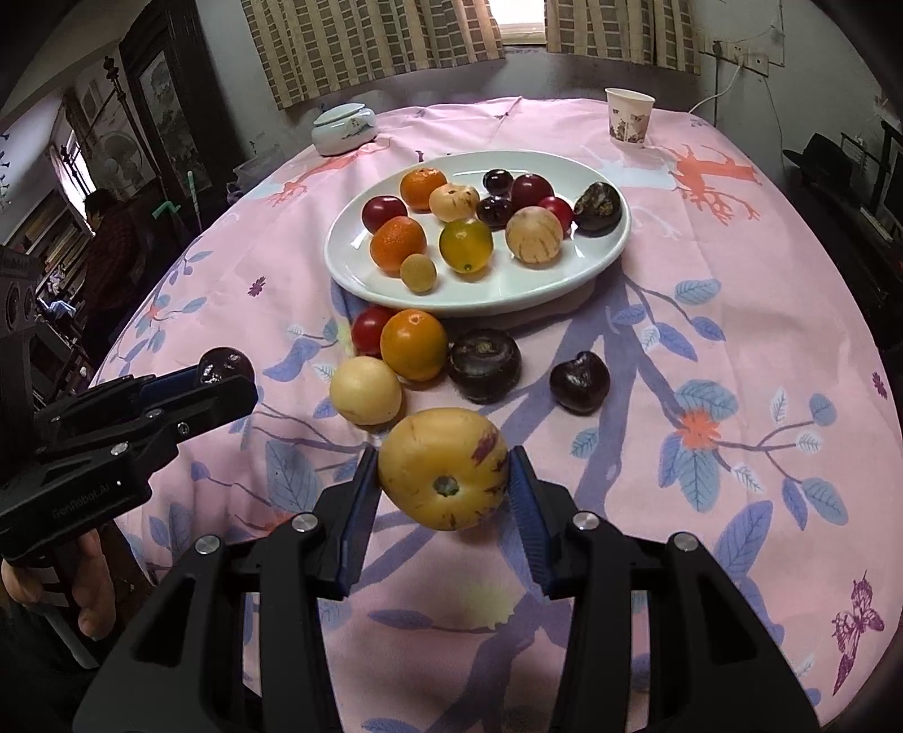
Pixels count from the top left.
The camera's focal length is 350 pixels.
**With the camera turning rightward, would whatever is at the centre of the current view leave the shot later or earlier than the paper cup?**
earlier

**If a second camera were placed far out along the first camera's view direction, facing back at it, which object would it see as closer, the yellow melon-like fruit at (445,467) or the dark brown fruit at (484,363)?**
the dark brown fruit

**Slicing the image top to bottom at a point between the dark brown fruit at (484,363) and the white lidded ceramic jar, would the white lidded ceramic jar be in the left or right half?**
left

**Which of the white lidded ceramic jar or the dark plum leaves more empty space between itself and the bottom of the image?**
the white lidded ceramic jar

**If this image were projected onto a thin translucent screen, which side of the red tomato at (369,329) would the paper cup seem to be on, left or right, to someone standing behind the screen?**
left

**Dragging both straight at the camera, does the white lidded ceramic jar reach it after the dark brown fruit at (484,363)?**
yes

